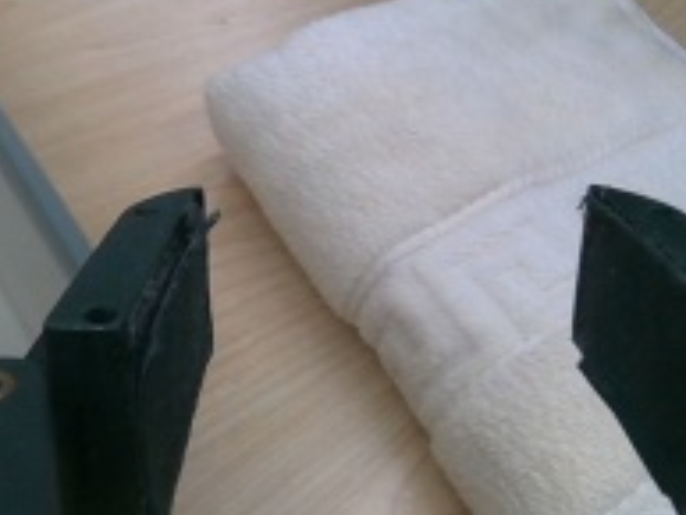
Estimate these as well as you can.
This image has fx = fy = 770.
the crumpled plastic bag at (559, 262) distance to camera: Not in view.
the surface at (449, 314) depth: 20.3 cm.
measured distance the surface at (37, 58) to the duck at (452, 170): No duck in this image.
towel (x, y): (563, 129)
